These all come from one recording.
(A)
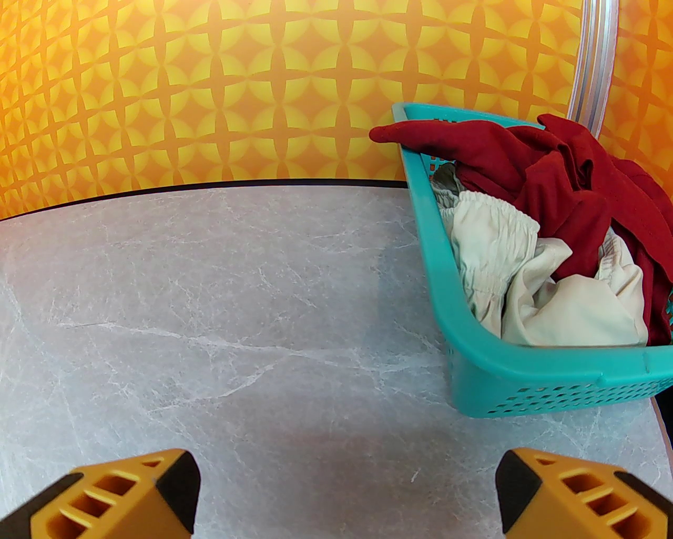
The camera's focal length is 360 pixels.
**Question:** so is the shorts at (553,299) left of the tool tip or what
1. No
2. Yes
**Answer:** 1

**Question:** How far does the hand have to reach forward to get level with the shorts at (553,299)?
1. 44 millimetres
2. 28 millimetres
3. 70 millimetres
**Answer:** 3

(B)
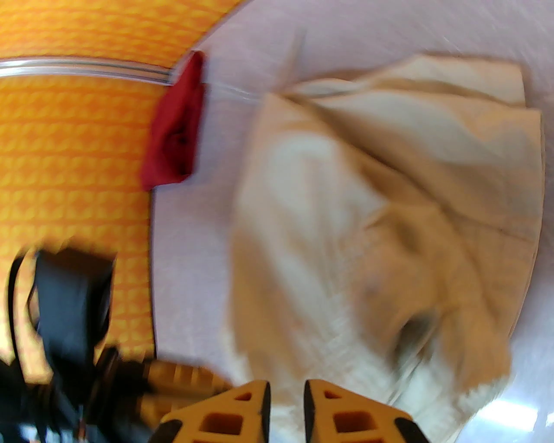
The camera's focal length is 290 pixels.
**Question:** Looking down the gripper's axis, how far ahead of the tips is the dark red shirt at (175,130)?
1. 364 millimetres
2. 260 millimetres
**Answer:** 1

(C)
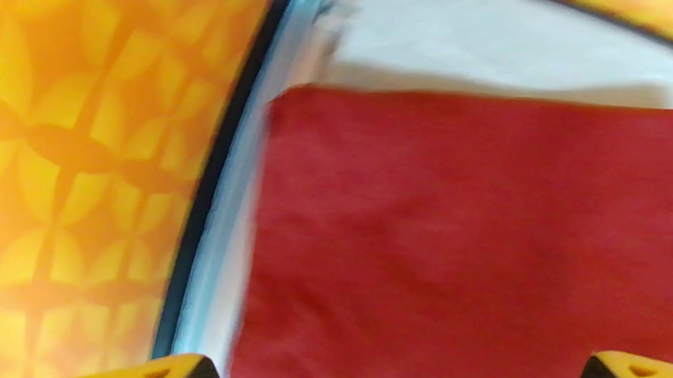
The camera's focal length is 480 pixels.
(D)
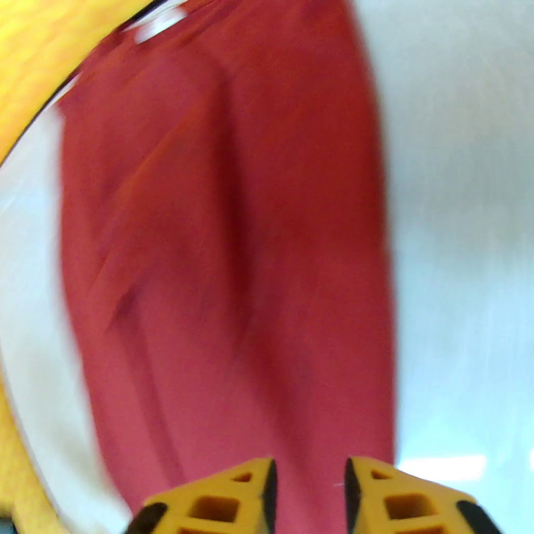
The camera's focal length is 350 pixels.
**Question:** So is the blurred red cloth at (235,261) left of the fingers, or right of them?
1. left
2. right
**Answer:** 1

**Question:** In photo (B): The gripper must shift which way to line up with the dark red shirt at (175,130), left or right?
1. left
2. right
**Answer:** 1

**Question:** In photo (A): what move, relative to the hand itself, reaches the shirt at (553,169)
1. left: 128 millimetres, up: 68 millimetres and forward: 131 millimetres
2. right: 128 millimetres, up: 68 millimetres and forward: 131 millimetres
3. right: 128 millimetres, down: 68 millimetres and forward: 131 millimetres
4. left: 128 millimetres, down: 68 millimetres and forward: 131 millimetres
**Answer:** 2

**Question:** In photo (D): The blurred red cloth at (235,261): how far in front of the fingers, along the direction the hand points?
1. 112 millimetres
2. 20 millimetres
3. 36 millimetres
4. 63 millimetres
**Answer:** 1

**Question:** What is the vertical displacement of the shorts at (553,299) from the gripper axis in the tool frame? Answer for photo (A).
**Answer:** Up: 12 millimetres

